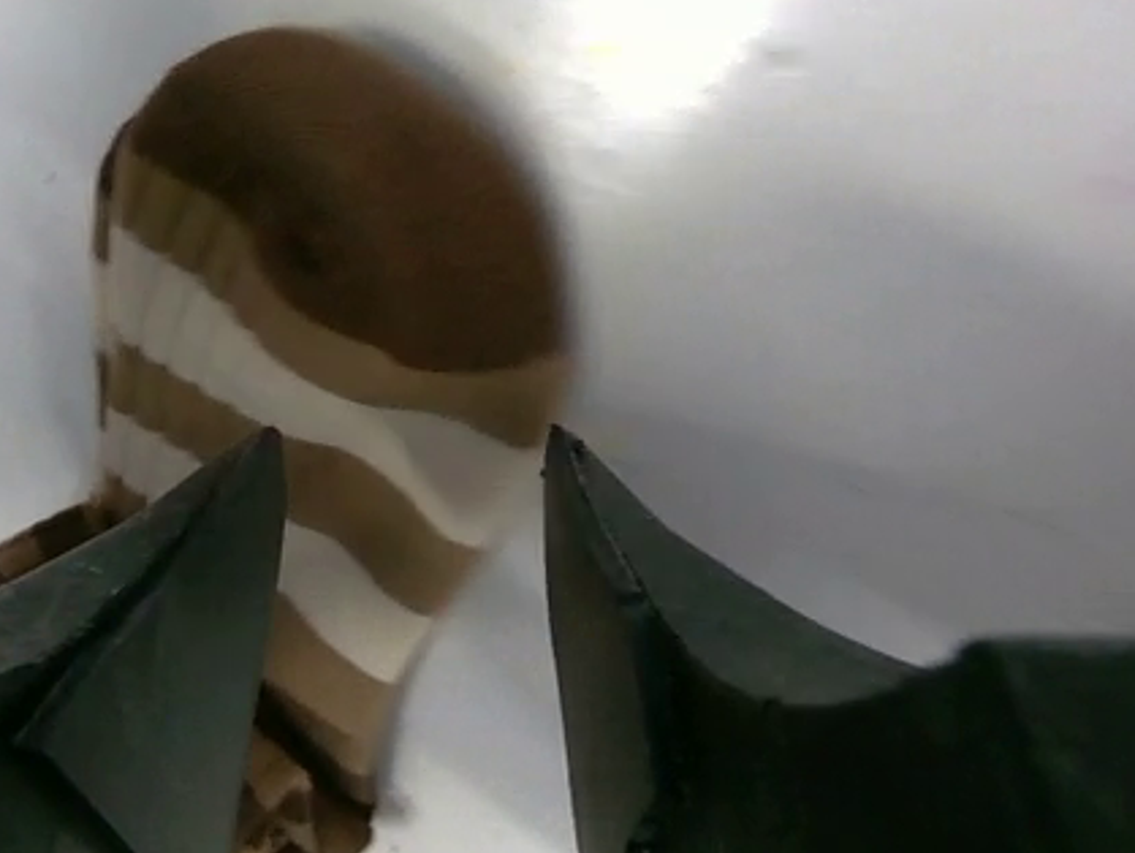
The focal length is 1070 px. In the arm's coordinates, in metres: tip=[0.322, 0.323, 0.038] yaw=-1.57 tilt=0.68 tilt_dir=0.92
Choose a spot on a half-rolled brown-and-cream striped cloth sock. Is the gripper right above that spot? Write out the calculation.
Half-rolled brown-and-cream striped cloth sock: pixel (332, 267)
Spot straight below the gripper: (463, 418)
Gap right in the image: about -0.019 m
Gap up in the image: about 0.022 m
Image right, in the arm's axes = (cos(yaw), sin(yaw)) = (cos(-1.57), sin(-1.57)) = (0.001, -1.000)
Image up, in the arm's axes = (-sin(yaw), cos(yaw)) = (1.000, 0.001)
Move = gap right * image right + gap up * image up = -0.019 * (0.001, -1.000) + 0.022 * (1.000, 0.001) = (0.022, 0.019) m
New position = tip + move = (0.322, 0.323) + (0.022, 0.019) = (0.344, 0.342) m
Distance to move = sqrt(0.022^2 + 0.019^2) = 0.029 m
Lined up (within 0.02 m)? 0.029 >= 0.02, so no
